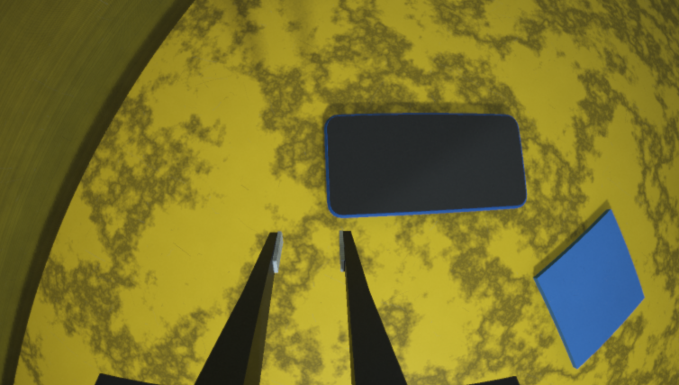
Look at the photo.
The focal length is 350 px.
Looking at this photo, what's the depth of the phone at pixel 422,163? roughly 254mm
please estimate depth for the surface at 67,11 roughly 205mm
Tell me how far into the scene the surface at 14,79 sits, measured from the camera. roughly 188mm
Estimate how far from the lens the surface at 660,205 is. roughly 265mm
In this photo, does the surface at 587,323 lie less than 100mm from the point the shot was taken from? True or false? false
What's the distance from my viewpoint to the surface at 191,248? roughly 251mm
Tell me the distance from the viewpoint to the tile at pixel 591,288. roughly 247mm
